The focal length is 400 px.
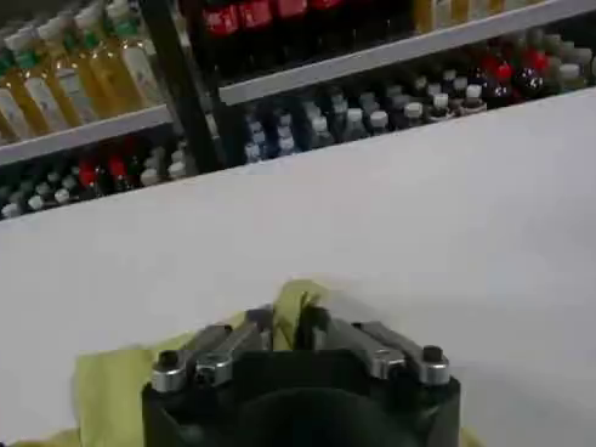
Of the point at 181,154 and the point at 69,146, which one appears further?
the point at 181,154

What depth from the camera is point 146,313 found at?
0.252 m

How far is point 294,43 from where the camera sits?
2.750ft

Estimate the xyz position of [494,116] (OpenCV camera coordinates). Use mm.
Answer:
(177, -97, 371)

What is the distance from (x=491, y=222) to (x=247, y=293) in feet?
0.533

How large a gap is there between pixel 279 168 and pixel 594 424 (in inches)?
11.09

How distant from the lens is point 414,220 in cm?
27.9

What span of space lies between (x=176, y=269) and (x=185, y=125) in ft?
1.828

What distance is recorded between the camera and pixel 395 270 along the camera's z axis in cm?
24.5

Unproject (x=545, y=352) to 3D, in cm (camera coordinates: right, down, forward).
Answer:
(11.2, 5.9, 18.6)

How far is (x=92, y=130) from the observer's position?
83.4 cm

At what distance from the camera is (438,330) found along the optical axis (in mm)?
205

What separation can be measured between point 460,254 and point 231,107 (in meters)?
0.729

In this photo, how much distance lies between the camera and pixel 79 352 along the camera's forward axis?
23.5 cm

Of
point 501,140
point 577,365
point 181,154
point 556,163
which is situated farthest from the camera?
point 181,154

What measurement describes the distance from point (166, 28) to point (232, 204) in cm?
50.5

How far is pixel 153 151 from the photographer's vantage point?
3.363 ft

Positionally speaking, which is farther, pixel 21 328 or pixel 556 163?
pixel 556 163

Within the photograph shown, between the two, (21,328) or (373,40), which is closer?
(21,328)

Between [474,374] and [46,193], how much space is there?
42.11 inches

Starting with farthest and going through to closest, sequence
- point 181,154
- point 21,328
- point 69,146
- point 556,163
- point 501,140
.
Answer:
1. point 181,154
2. point 69,146
3. point 501,140
4. point 556,163
5. point 21,328

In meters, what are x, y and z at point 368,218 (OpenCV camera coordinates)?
(0.050, -0.004, 0.291)

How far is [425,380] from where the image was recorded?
0.137 m
